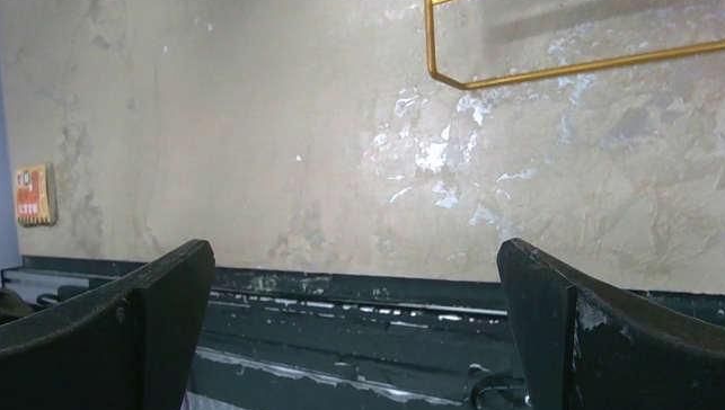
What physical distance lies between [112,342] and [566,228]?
0.892 feet

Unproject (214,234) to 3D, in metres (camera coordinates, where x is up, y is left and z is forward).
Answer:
(-0.029, 0.146, 0.483)

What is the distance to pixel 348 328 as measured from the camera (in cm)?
39.7

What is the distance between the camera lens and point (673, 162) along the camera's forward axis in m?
0.266

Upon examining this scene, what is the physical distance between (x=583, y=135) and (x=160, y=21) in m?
0.427

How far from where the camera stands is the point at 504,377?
12.85 inches

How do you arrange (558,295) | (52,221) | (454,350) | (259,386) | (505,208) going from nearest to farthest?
(558,295)
(505,208)
(454,350)
(259,386)
(52,221)

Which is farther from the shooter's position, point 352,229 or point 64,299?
point 64,299

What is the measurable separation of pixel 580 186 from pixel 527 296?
191 mm

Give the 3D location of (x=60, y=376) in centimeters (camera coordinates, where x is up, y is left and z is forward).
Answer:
(-2.6, 4.6, 7.4)

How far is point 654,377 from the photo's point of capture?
0.073 metres

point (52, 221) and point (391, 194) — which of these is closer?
point (391, 194)

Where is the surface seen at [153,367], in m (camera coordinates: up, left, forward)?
(-0.036, 0.046, 0.108)

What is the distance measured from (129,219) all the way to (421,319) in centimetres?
38.0

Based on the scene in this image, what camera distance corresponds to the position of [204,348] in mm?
499

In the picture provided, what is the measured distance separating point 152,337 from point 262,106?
34.8 centimetres

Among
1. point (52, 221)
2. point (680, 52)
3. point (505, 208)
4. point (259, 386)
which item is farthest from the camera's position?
point (52, 221)

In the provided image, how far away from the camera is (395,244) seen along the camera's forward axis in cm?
37.0

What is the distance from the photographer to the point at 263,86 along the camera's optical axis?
428 mm

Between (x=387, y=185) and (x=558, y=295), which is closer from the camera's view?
(x=558, y=295)

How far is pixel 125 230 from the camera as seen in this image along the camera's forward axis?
0.570m

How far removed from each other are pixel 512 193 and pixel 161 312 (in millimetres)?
252

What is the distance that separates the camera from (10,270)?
0.757m
